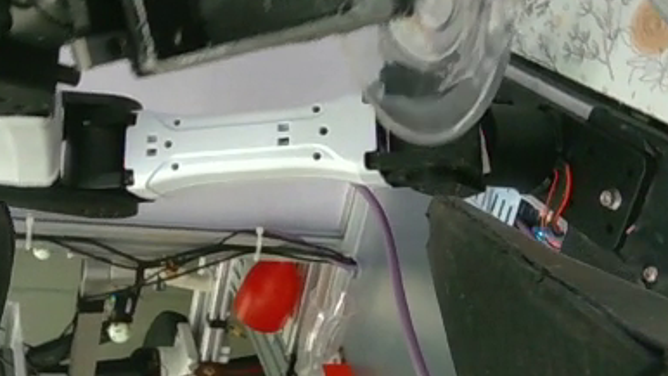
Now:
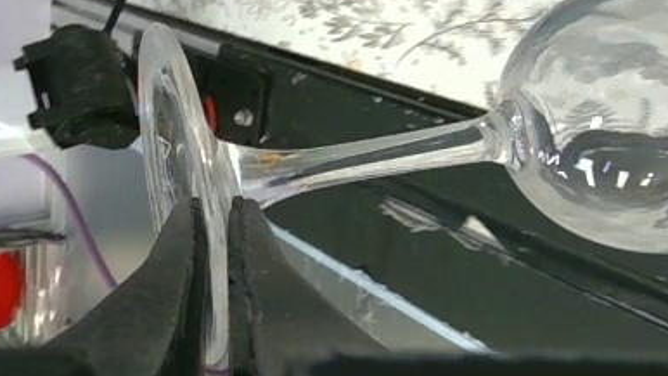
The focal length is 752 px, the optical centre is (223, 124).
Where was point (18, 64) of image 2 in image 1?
[366, 96]
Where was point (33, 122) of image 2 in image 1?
[369, 161]
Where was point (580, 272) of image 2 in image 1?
out of view
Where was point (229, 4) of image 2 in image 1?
[616, 64]
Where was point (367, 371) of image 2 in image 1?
on the gripper
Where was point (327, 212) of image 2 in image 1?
out of view
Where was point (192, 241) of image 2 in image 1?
on the gripper
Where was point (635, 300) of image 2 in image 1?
out of view
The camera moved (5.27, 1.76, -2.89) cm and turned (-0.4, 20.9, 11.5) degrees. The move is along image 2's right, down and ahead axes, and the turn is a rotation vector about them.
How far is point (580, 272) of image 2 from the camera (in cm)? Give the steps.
Same point in image 1: out of view, so can't triangulate
Estimated depth ≈ 38.1 cm
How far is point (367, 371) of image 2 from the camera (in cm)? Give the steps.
Same point in image 1: it moves with the camera, so can't triangulate
Estimated depth ≈ 3.4 cm
